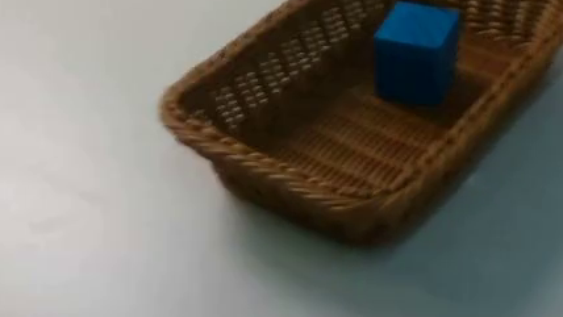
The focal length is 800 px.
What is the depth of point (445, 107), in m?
0.606
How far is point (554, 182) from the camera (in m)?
0.556
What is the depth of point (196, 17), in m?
0.714
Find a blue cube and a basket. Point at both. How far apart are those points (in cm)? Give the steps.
Blue cube: pixel (416, 42), depth ≈ 56.8 cm
Basket: pixel (293, 128), depth ≈ 59.6 cm
Gap across the image ≈ 10.6 cm
Depth gap = 59.6 − 56.8 = 2.8 cm
Straight-line distance = √(gap across the image² + depth gap²) = √(10.6² + 2.8²) = 11.0 cm
